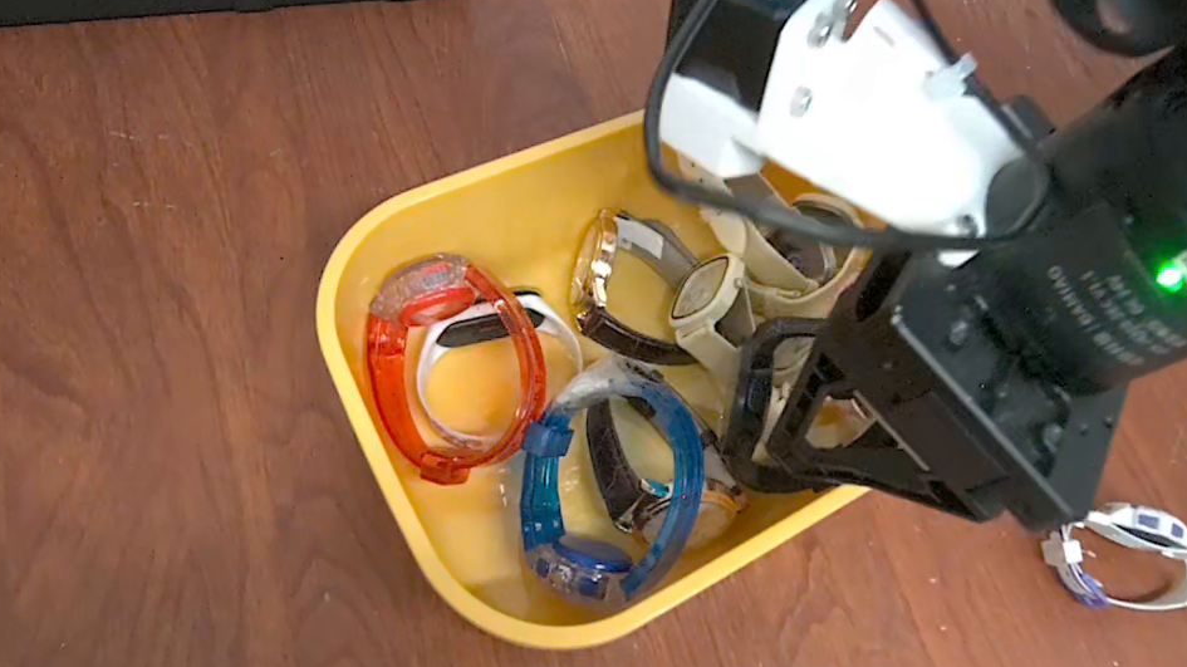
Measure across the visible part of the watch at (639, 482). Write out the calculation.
Actual span ≈ 6.6 cm
Opposite edges: (523, 476), (702, 486)
Span in pixels = √((702 - 523)² + (486 - 476)²) = 179 px
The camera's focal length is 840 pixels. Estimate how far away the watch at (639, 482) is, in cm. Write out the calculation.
Depth = focal length · actual span / span in pixels = 840 · 6.6 / 179 = 31.0 cm
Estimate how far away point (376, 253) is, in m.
0.297
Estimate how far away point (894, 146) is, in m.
0.207
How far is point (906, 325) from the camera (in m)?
0.195
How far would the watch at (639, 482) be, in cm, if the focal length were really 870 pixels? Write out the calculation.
Depth = focal length · actual span / span in pixels = 870 · 6.6 / 179 = 32.1 cm
